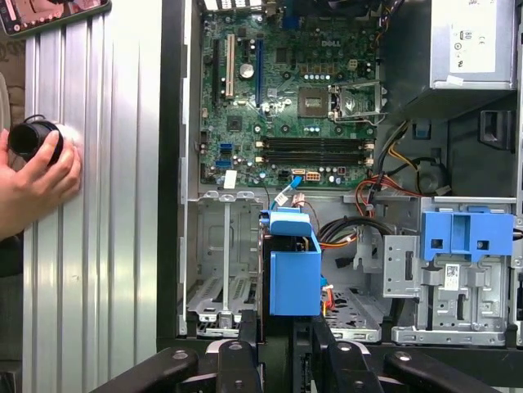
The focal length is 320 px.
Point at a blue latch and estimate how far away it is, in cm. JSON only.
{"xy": [475, 233], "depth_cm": 29.6}
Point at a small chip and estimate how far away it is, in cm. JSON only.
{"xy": [234, 122], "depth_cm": 45.1}
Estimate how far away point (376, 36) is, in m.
0.442
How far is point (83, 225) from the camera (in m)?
0.481
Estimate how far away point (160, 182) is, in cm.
30.2
